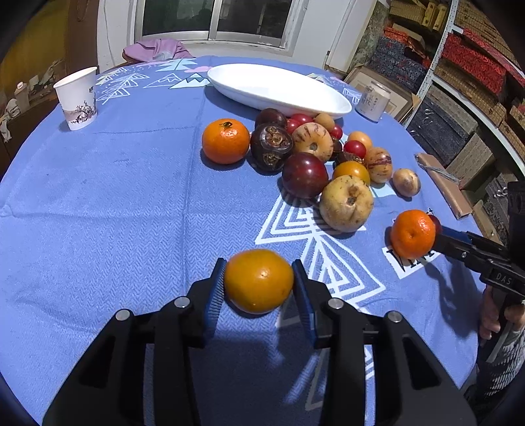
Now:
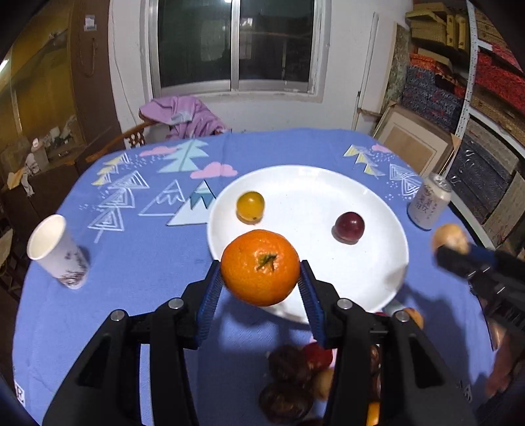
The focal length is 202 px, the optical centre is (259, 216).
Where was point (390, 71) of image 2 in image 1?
[362, 38]
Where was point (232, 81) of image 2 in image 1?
[210, 32]
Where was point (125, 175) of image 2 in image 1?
[125, 75]
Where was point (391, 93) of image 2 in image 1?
[360, 56]
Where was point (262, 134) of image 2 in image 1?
[239, 58]
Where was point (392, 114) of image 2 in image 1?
[357, 73]
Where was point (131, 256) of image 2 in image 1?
[139, 102]
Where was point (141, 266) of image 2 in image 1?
[148, 104]
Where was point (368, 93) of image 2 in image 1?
[337, 53]
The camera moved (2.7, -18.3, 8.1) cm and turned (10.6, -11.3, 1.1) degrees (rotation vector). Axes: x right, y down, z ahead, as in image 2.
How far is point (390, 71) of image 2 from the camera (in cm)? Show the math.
In image 1: (362, 38)
Lens distortion: too large to triangulate
Depth by eye ≈ 95.1 cm
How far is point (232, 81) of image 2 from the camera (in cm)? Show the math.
In image 1: (210, 32)
Lens distortion: too large to triangulate
Depth by eye ≈ 110.6 cm
